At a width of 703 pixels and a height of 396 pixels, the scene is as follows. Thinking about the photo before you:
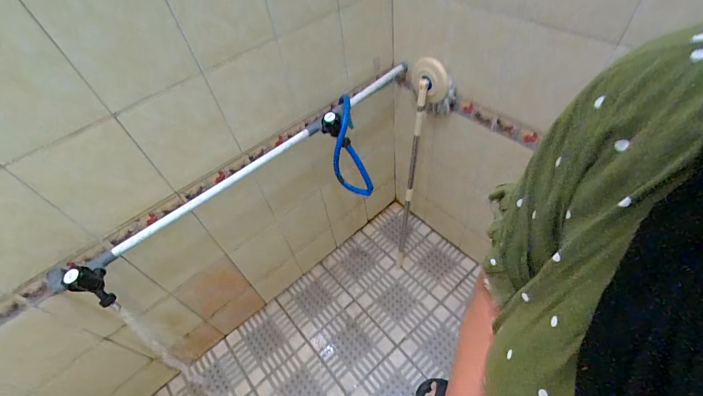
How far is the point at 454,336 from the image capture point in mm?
1297

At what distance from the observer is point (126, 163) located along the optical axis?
758 millimetres

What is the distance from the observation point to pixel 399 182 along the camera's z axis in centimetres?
160.9

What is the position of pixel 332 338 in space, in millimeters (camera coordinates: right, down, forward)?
(-74, 552, 1315)

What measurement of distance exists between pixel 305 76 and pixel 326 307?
2.996ft

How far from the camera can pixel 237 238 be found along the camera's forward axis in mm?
1148

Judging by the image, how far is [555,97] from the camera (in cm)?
89.1

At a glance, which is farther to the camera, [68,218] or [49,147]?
[68,218]

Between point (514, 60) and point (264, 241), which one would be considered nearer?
point (514, 60)

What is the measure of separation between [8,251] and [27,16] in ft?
1.564

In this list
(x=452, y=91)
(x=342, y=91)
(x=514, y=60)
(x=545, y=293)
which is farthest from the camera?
(x=342, y=91)

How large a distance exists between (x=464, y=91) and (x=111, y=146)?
37.70 inches

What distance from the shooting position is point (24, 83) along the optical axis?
0.586 meters

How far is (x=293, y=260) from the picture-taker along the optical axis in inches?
55.47

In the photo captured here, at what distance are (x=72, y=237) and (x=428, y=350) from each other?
1.166m

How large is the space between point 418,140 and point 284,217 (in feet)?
1.836

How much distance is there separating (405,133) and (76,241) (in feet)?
3.680

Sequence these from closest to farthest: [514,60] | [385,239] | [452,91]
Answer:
1. [514,60]
2. [452,91]
3. [385,239]

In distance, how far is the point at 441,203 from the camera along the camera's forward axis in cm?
139.5

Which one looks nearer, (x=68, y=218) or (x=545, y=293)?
(x=545, y=293)

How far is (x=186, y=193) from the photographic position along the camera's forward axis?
0.900 metres

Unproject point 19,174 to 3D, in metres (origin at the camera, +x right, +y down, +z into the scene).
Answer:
(-0.643, -0.046, 0.647)

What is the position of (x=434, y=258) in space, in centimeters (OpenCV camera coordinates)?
(38.4, 27.8, 153.6)
